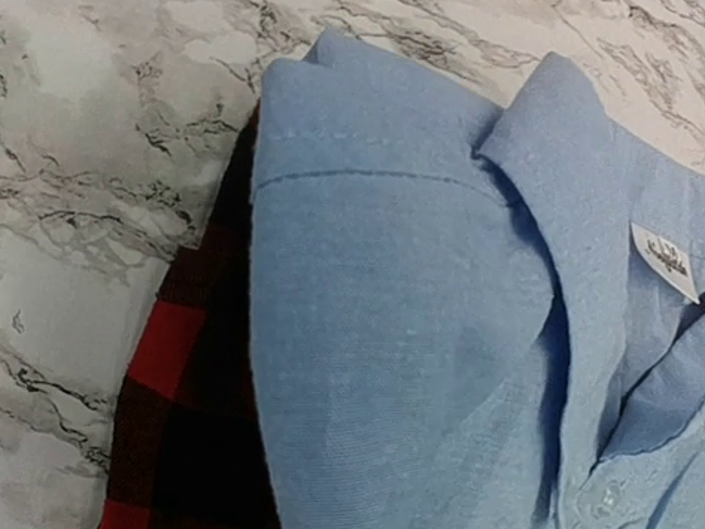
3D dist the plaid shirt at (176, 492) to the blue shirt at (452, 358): 9.1 centimeters
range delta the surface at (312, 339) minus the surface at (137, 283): -7.1 centimeters
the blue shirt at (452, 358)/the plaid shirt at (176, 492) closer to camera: the blue shirt
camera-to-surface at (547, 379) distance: 11.4 centimeters
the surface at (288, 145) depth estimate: 9.3 centimeters
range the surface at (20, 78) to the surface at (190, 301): 11.5 centimeters
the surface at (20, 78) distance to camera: 15.2 centimeters
